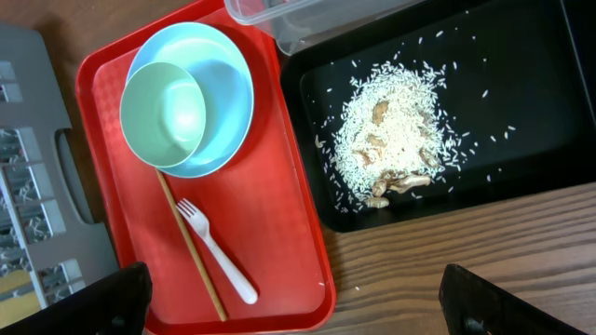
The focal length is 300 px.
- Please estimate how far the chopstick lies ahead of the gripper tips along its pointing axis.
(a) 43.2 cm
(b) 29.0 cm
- (b) 29.0 cm
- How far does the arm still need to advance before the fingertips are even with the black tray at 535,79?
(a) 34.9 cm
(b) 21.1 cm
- (b) 21.1 cm
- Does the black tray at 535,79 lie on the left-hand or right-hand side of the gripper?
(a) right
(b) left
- (a) right
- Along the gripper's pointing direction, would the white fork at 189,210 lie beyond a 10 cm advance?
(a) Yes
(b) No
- (a) Yes
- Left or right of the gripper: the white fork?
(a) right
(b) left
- (b) left
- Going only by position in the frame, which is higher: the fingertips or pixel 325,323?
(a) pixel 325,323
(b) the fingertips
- (b) the fingertips
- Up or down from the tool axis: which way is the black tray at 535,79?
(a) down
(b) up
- (b) up
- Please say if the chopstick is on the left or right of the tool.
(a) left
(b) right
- (a) left
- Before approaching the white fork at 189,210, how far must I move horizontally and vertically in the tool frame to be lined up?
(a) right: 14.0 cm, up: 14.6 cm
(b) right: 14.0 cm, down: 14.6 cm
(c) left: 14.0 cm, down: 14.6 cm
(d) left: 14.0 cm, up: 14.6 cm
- (c) left: 14.0 cm, down: 14.6 cm
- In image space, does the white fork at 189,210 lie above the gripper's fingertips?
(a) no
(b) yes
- (b) yes
